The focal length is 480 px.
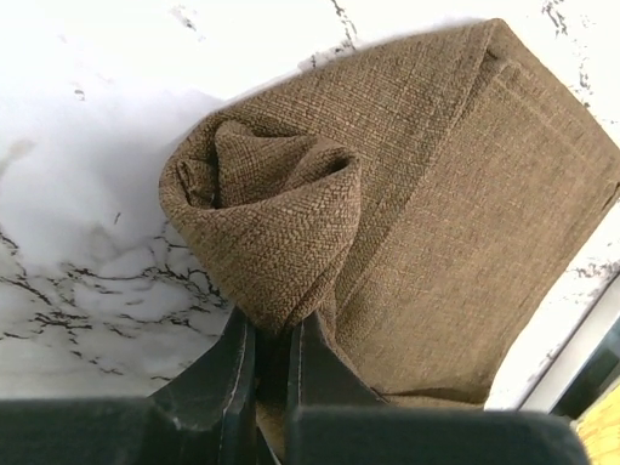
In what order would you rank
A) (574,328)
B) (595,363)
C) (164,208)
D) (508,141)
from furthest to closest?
(595,363)
(574,328)
(508,141)
(164,208)

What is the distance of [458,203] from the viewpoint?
188mm

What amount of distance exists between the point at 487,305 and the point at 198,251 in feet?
0.56

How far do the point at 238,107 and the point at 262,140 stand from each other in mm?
10

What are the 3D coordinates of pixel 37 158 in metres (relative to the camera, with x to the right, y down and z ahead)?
(-0.061, -0.016, 0.105)

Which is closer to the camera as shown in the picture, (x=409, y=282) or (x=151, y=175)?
(x=151, y=175)

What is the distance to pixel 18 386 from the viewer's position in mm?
126

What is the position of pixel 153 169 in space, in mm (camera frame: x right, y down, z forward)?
(-40, -16, 120)

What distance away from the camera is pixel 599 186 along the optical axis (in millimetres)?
245

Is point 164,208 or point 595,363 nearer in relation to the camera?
point 164,208

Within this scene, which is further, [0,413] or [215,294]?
[215,294]

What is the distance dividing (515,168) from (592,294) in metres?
0.17

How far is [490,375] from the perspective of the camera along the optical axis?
27.3cm

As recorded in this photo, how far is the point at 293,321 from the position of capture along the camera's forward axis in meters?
0.12

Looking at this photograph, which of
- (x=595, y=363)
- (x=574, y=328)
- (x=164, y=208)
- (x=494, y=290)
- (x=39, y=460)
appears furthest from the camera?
(x=595, y=363)

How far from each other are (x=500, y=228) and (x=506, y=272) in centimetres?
3.2

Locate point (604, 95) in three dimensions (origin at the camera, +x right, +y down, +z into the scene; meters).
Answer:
(0.131, -0.061, 0.215)

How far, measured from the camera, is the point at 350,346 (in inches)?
7.62

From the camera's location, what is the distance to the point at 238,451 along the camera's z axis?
60 mm

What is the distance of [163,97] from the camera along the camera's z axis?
0.11 meters

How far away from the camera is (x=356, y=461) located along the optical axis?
30 mm

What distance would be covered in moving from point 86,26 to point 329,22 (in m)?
0.06
